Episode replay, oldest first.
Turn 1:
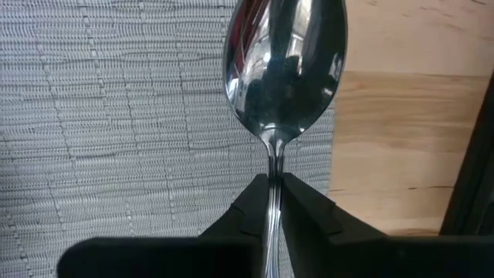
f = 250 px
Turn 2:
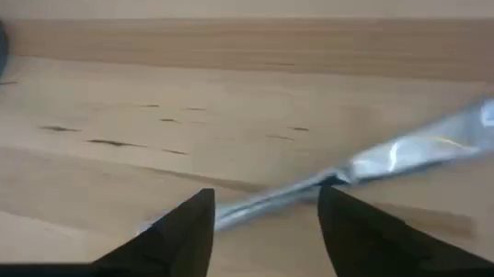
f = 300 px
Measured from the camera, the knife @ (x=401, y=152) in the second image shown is 14 centimetres away.
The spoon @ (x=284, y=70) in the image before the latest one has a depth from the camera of 9 centimetres.
